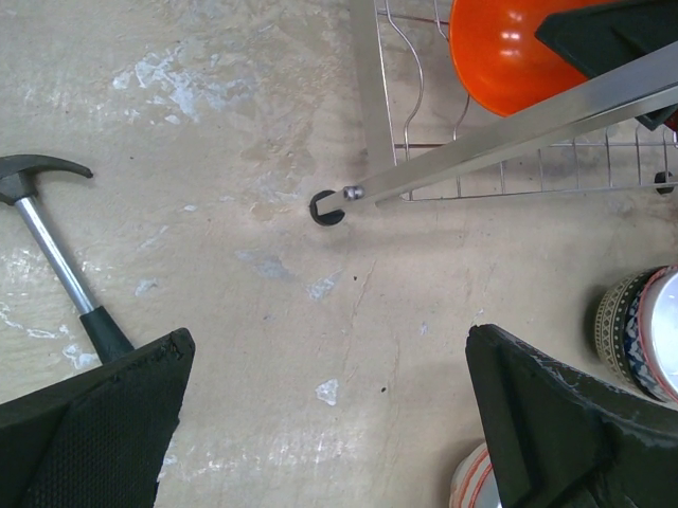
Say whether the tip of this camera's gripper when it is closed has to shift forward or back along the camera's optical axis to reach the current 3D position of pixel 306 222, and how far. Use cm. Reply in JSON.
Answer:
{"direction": "forward", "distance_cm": 15.5}

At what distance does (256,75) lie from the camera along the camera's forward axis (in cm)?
29.3

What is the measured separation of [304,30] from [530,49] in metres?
0.146

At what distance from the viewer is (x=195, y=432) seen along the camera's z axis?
10.69 inches

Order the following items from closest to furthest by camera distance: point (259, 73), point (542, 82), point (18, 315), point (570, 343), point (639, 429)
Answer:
point (639, 429) → point (18, 315) → point (542, 82) → point (259, 73) → point (570, 343)

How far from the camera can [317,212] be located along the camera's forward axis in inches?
11.73

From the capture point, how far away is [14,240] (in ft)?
0.788

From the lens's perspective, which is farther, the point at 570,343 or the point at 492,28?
the point at 570,343

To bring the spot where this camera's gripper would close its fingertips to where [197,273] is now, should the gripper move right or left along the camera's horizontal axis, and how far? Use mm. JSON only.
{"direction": "left", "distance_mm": 84}

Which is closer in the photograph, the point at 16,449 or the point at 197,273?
the point at 16,449

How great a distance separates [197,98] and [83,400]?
22.6cm

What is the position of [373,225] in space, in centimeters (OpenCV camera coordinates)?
(2.5, -2.0, 32.3)

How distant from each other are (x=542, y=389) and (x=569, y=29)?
206mm

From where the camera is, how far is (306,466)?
297 millimetres

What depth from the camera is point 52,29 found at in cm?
25.0

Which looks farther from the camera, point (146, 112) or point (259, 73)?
point (259, 73)

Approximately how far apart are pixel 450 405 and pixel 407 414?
3.9 cm

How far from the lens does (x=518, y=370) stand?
113 millimetres

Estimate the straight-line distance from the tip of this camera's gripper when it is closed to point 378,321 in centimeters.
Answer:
17.7

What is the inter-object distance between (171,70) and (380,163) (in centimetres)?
13.6

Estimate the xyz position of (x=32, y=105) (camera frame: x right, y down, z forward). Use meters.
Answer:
(-0.161, -0.078, 0.246)

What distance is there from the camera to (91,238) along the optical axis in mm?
254

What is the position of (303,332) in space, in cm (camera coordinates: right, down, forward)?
(-2.3, 5.2, 30.0)

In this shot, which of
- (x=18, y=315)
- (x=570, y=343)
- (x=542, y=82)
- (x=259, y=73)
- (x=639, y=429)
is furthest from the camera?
(x=570, y=343)

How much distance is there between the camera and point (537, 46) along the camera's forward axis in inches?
10.23

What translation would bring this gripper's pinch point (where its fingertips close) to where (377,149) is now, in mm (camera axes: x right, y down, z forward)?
(23, -86, 113)

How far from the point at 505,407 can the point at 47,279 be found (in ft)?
0.775
